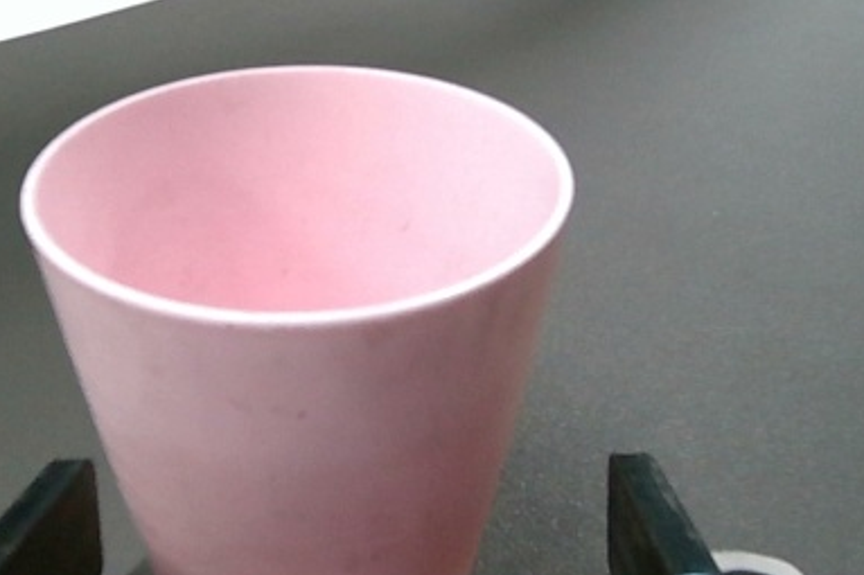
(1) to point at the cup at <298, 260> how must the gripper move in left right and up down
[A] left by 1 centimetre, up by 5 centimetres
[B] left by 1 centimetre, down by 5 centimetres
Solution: A
